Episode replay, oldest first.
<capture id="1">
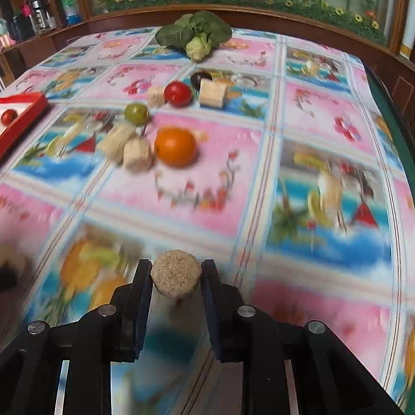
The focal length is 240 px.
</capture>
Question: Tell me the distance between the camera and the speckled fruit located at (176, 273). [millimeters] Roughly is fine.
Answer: The speckled fruit located at (176, 273) sits about 103 millimetres away.

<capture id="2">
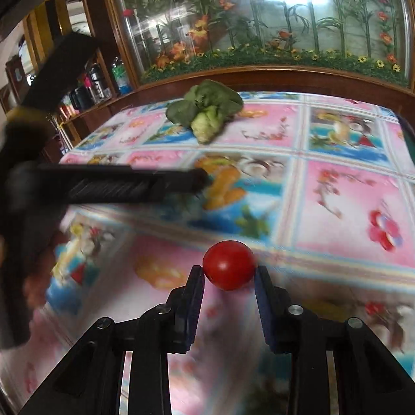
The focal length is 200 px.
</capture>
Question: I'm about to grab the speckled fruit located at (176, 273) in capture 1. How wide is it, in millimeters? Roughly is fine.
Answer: About 23 millimetres.

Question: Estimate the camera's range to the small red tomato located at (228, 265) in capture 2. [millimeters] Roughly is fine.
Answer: Estimated at 117 millimetres.

